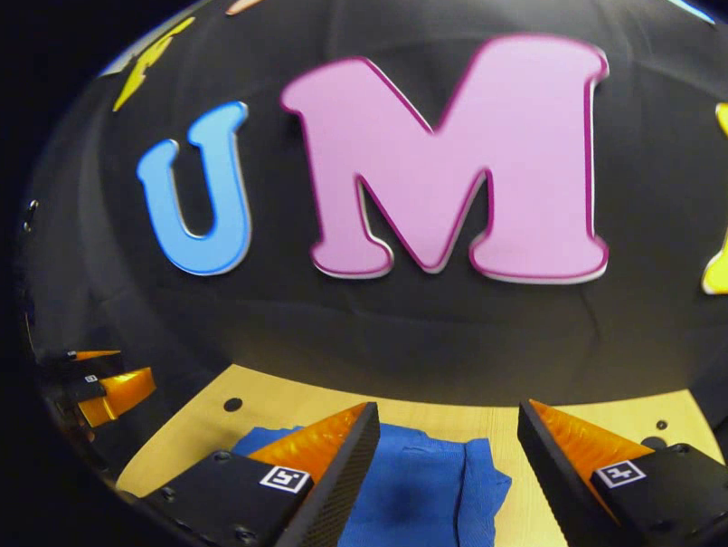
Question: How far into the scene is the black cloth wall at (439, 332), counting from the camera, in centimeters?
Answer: 37.2cm

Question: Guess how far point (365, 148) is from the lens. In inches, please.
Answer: 10.7in

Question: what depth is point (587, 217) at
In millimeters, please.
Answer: 212mm

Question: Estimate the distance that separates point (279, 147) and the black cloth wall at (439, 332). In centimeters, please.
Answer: 33.7cm

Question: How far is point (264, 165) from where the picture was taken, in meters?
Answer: 0.328m

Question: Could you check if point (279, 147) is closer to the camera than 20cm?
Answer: no

